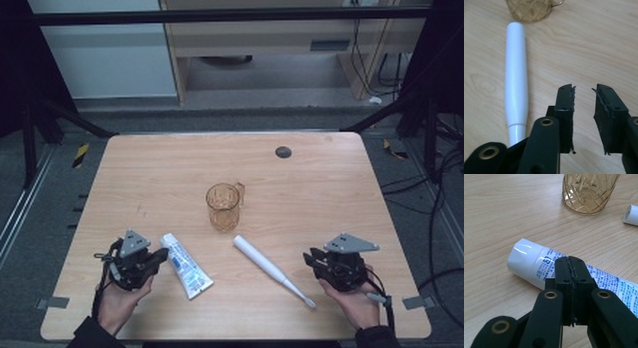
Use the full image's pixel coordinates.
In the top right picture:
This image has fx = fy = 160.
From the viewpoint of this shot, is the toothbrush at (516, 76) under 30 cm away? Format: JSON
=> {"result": true}
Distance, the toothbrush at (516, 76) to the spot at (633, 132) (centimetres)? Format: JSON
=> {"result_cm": 14}
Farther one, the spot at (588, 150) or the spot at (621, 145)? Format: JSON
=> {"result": "spot at (588, 150)"}
